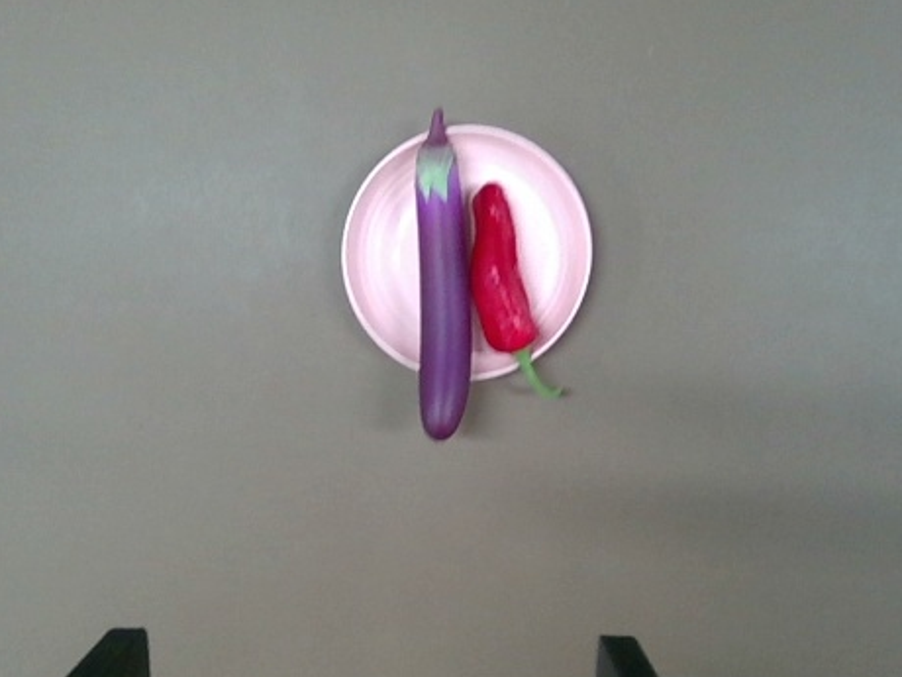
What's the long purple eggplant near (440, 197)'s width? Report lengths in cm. 3.6 cm
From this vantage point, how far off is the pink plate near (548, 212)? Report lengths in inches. 23.9 in
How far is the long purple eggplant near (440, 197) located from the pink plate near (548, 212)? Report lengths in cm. 9.5 cm
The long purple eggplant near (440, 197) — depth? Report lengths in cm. 57.1 cm
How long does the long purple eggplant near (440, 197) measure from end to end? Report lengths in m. 0.254 m
